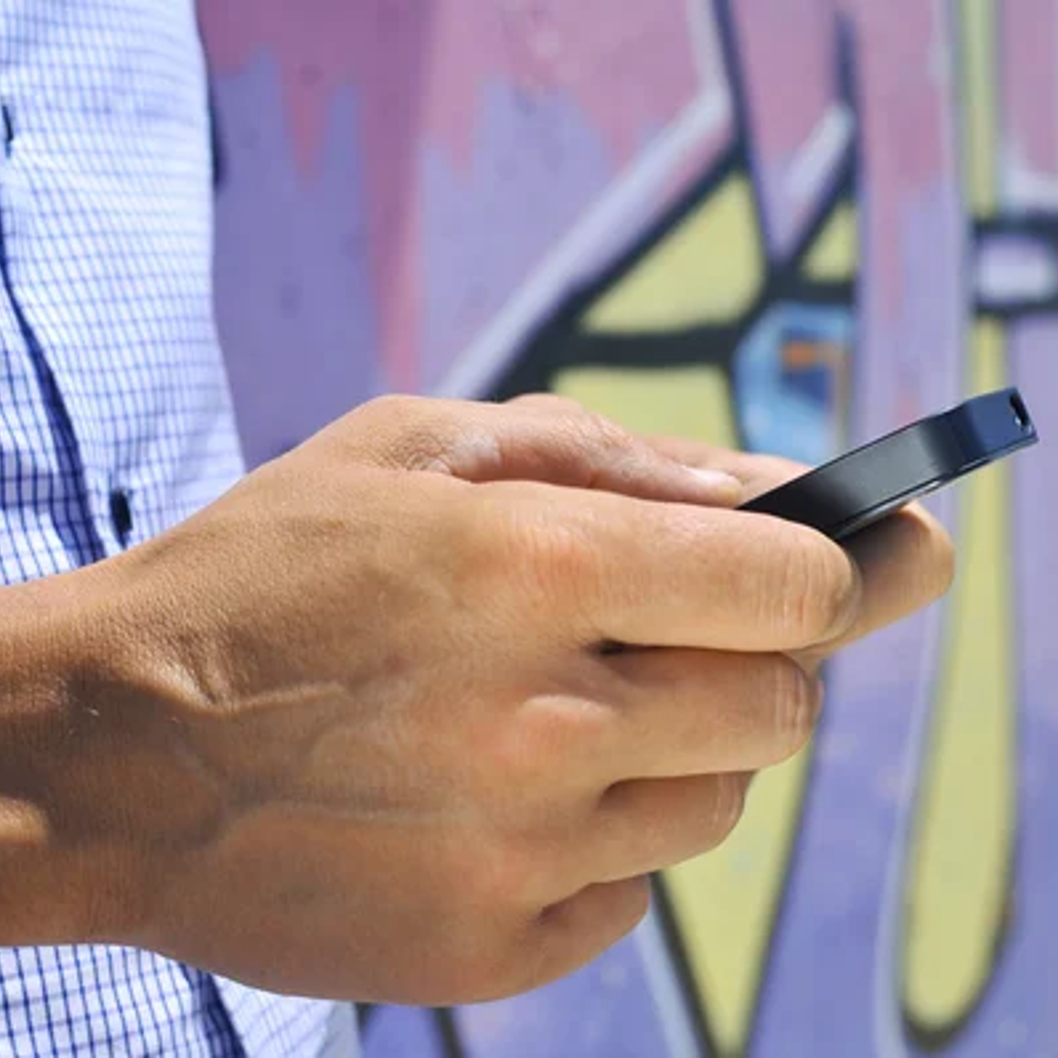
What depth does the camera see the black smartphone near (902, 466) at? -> Maybe 53.0 centimeters.
